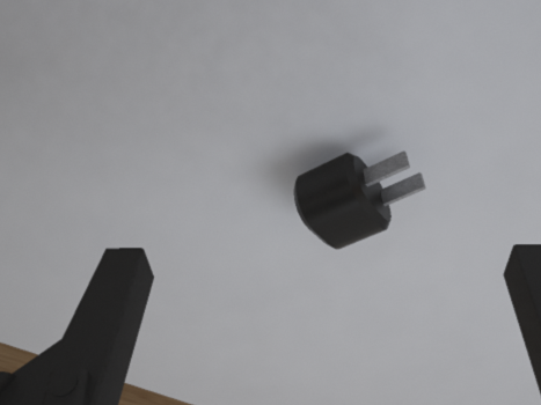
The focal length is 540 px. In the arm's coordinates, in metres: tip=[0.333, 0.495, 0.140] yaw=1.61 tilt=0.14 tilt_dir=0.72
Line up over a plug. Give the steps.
Plug: at (351, 197)
Spot straight below the gripper: (308, 99)
Gap right in the image ≈ 0.010 m
Gap up in the image ≈ -0.022 m
Image right, in the arm's axes = (cos(yaw), sin(yaw)) = (cos(1.61), sin(1.61)) = (-0.039, 0.999)
Image up, in the arm's axes = (-sin(yaw), cos(yaw)) = (-0.999, -0.039)
Move = gap right × image right + gap up × image up = 0.010 × (-0.039, 0.999) + (-0.022) × (-0.999, -0.039) = (0.022, 0.011) m
New position = tip + move = (0.333, 0.495) + (0.022, 0.011) = (0.355, 0.506) m
Length of the move = √(0.022² + 0.011²) = 0.025 m
Lined up to begin with (within 0.02 m)? 0.025 ≥ 0.02, so no
